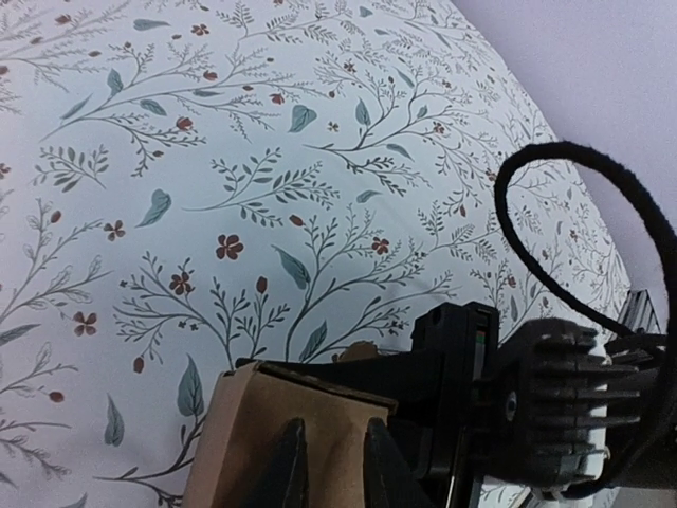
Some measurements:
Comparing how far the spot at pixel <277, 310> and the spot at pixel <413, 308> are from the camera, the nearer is the spot at pixel <277, 310>.
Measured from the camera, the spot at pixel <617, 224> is 49.3 centimeters away.
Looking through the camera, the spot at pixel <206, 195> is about 20.9 centimeters away.
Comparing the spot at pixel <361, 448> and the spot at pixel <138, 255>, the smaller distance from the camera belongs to the spot at pixel <361, 448>.
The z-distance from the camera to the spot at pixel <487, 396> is 8.4 centimeters.
